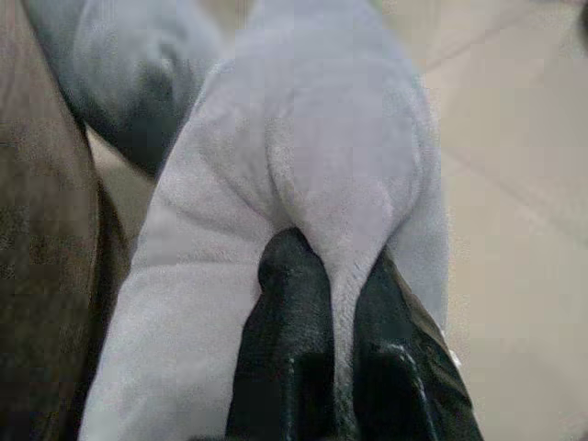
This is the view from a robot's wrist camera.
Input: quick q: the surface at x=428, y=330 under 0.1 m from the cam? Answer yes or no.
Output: Yes
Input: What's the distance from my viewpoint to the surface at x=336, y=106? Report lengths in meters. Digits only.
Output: 0.091
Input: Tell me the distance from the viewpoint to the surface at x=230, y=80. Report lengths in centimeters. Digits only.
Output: 12.0
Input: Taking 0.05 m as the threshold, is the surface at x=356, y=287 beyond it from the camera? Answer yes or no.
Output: Yes
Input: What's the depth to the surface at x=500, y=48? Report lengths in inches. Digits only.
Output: 36.4
